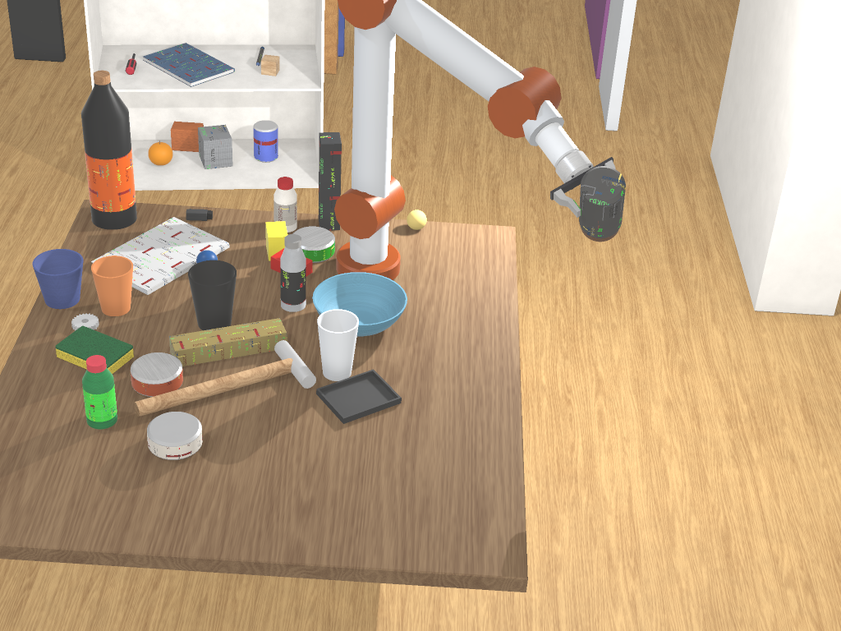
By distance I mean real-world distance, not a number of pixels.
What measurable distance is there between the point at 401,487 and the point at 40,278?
78.0cm

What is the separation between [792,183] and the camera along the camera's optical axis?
3.44m

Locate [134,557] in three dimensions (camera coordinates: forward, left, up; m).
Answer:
(1.972, 0.412, -0.348)

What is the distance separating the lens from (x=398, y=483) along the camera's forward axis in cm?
211.8

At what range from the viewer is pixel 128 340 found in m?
2.39

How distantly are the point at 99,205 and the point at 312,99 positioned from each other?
5.549ft

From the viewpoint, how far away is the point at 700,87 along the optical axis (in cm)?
481.0

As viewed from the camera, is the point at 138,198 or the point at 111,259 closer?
the point at 111,259

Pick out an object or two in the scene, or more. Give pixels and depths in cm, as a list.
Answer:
- box (329,178): 265.3 cm
- can (156,374): 225.6 cm

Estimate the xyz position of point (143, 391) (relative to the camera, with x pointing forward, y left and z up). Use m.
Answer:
(2.254, 0.456, -0.125)

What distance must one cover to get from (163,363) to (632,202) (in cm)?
216.4

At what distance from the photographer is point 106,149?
101.65 inches

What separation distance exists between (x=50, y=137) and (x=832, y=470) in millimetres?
2545

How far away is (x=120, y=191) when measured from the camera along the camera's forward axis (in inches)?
103.95

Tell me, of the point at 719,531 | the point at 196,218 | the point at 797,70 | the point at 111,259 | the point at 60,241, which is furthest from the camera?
the point at 60,241

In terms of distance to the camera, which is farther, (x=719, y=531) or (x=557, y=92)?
(x=719, y=531)

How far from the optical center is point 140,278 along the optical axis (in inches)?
99.59

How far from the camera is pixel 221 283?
243.2 centimetres
